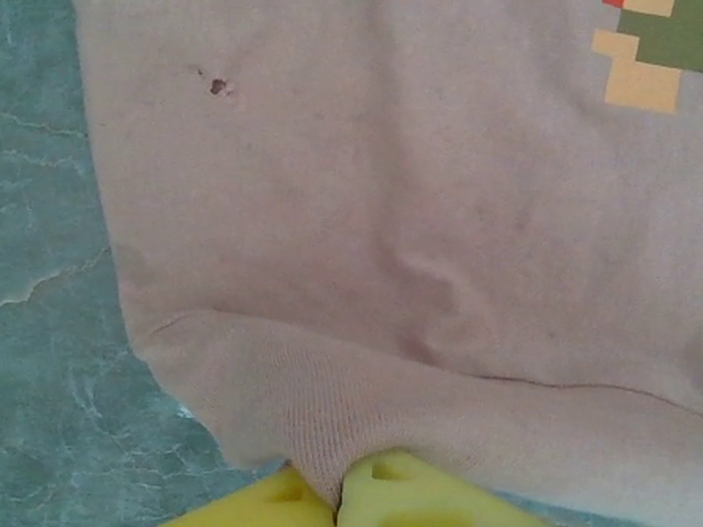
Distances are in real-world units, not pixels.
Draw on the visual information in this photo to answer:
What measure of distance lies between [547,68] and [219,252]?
0.116 m

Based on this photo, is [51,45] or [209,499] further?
[209,499]

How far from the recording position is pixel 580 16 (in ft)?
0.604

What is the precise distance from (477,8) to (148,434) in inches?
6.89

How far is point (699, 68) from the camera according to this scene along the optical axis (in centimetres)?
18.5

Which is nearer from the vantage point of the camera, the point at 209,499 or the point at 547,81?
the point at 547,81

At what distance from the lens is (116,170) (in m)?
0.194

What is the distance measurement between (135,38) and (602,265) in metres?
0.162

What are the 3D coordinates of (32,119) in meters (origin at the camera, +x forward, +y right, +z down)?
(0.197, -0.104, -0.047)

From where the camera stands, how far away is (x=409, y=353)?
20.1 cm

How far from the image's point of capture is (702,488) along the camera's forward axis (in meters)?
0.193

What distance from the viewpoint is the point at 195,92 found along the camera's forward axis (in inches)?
7.51

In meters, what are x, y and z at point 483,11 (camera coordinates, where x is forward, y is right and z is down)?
(0.185, 0.039, -0.075)

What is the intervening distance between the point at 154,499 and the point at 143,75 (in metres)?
0.144

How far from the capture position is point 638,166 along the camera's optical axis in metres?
0.191

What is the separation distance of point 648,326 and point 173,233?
0.154m

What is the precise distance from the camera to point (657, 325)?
20.0 centimetres

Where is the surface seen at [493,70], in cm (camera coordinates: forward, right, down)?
(18.7, 4.3, -5.8)

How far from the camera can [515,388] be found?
0.196 meters

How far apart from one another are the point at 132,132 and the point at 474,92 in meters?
0.107

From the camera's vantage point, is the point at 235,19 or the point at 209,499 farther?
the point at 209,499
